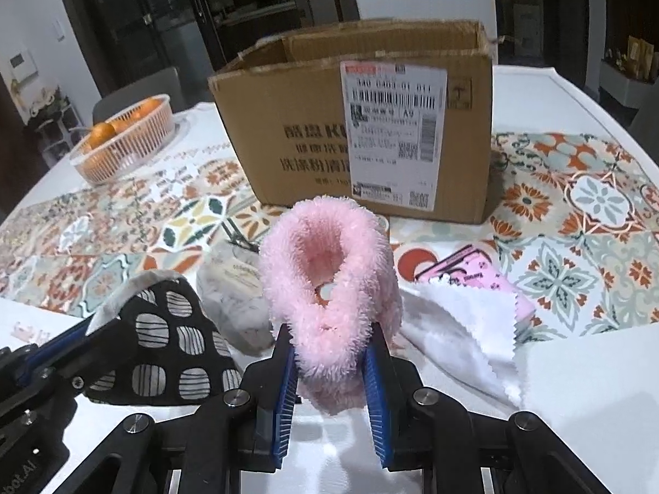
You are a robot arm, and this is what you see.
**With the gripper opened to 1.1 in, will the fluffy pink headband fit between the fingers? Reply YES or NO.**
NO

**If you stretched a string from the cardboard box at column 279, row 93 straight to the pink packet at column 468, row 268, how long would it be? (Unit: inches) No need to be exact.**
8 in

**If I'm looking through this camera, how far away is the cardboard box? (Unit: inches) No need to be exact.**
10 in

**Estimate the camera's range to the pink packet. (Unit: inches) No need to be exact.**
8 in

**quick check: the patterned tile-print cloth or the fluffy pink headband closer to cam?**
The fluffy pink headband

